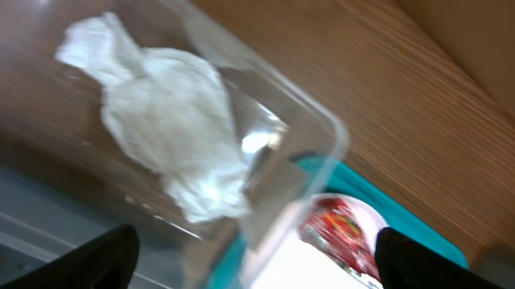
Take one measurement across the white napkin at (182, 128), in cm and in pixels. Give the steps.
Real size ≈ 22.3 cm
Endpoints: (101, 16), (244, 213)
Size in the image = √((244 - 101)² + (213 - 16)²) = 243 px
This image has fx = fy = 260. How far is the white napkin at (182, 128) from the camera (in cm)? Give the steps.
Depth = focal length × real size / size in the image = 260 × 22.3 / 243 = 23.9 cm
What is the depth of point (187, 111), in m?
0.232
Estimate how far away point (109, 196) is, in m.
0.259
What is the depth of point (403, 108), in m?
0.315
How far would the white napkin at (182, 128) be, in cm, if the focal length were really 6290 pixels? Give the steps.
Depth = focal length × real size / size in the image = 6290 × 22.3 / 243 = 577.2 cm
